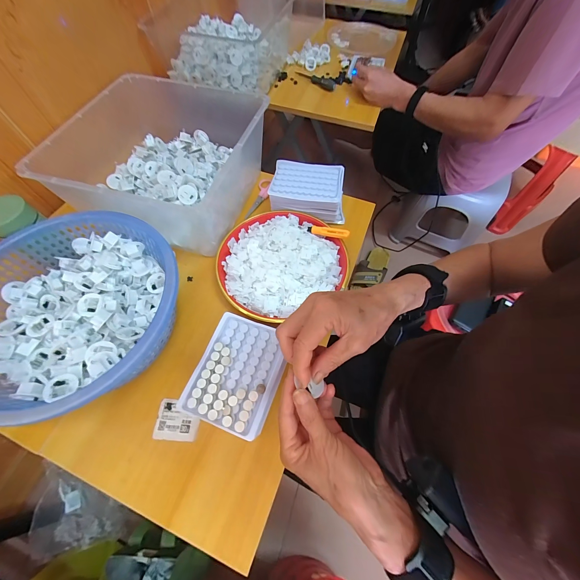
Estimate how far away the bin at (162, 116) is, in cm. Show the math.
Edge pixels: (31, 150), (232, 226)
Actual span ≈ 40.3 cm
Apparent span = √((232 - 31)² + (226 - 150)²) = 215 px
Focal length ≈ 260 px
Distance = focal length · actual span / apparent span = 260 · 40.3 / 215 = 48.7 cm
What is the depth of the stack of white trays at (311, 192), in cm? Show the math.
Edge pixels: (267, 192), (342, 192)
Actual span ≈ 14.8 cm
Apparent span = 342 - 267 = 75 px
Distance = focal length · actual span / apparent span = 260 · 14.8 / 75 = 51.3 cm
